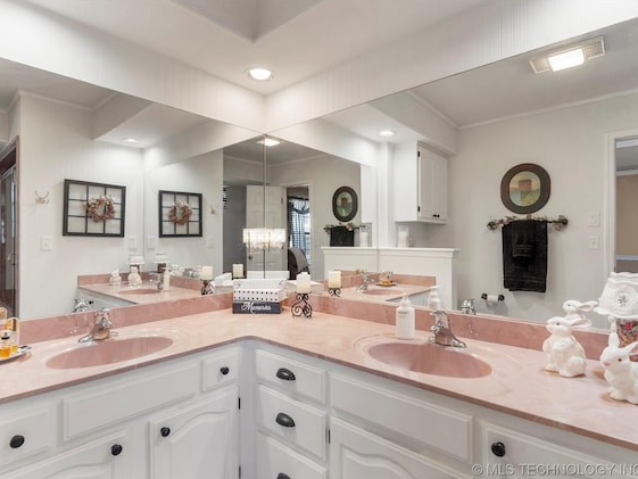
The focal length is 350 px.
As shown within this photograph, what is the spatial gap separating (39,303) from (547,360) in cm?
202

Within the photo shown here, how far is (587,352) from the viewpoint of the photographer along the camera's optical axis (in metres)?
1.24

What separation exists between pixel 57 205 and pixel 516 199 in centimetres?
202

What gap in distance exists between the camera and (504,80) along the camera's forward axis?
4.90 feet

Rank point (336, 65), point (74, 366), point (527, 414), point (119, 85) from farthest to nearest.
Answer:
point (336, 65)
point (119, 85)
point (74, 366)
point (527, 414)

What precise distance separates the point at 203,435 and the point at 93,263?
0.98 m

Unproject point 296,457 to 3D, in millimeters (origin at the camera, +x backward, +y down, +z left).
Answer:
(-1384, 870, 91)

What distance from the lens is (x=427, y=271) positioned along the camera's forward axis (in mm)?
1737

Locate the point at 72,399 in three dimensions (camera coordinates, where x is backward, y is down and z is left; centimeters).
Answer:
(-109, 51, 78)

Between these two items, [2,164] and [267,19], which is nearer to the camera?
[2,164]

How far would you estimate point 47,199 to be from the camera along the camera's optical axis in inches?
60.8

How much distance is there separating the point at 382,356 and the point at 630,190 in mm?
1067

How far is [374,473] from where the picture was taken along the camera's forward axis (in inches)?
45.2

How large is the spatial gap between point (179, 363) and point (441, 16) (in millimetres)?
1897

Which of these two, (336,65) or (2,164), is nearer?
(2,164)

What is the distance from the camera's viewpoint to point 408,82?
69.1 inches

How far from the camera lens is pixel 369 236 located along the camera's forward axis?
205 centimetres

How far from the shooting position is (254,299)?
2.08 metres

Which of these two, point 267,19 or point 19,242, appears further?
point 267,19

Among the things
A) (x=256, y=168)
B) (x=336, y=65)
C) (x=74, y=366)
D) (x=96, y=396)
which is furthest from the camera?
(x=256, y=168)

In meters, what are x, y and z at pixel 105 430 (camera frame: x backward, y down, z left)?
(-1.16, 0.64, 0.72)

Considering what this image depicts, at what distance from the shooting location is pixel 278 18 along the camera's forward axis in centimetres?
171

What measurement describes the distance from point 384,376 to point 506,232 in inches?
32.5
